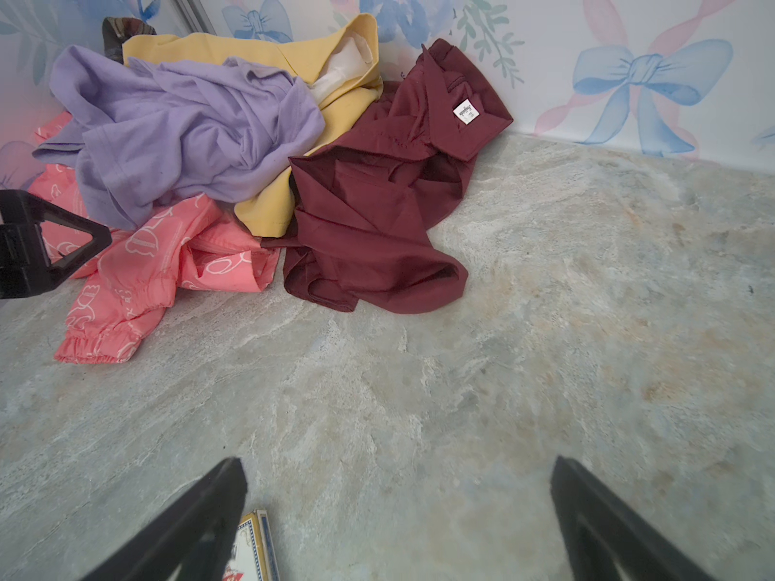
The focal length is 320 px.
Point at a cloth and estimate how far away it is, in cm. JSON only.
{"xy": [382, 184], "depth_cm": 35.8}
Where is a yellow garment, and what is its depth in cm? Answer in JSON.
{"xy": [266, 212], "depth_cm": 35.5}
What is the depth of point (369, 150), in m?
0.342
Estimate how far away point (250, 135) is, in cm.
37.1
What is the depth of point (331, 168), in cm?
35.0
